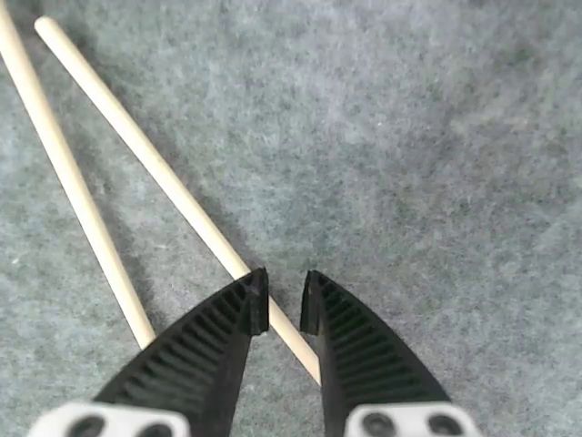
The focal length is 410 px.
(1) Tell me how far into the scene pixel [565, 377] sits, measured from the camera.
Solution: 150 millimetres.
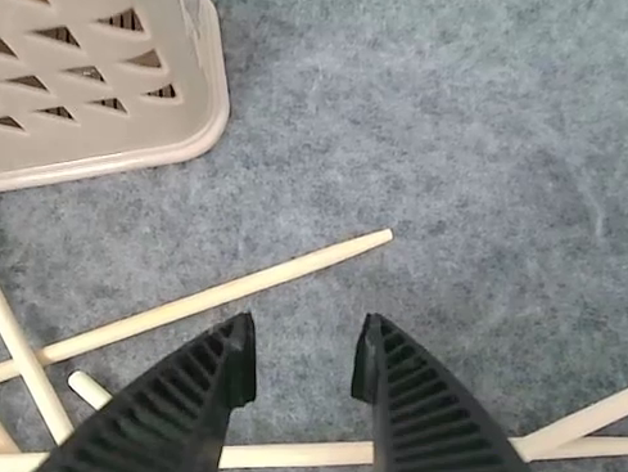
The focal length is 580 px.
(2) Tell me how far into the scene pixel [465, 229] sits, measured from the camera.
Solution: 181 millimetres.
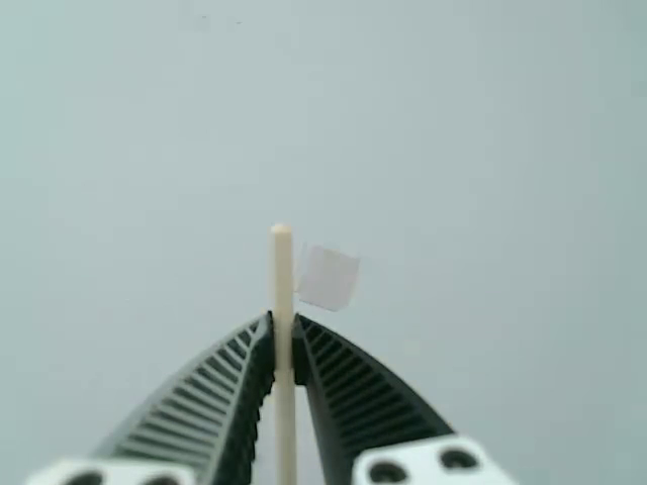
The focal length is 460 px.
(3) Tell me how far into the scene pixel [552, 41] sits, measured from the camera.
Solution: 462 millimetres.
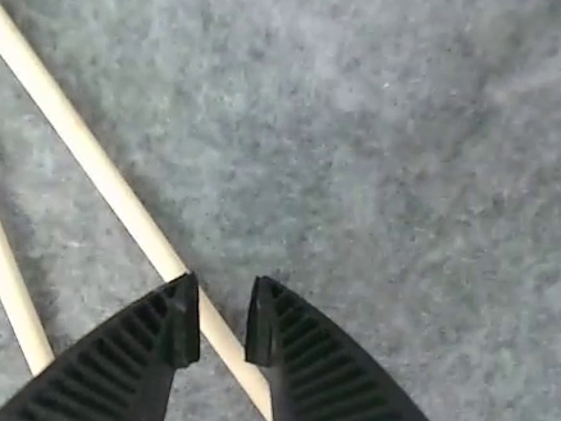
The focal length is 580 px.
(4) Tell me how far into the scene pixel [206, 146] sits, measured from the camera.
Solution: 125 millimetres.
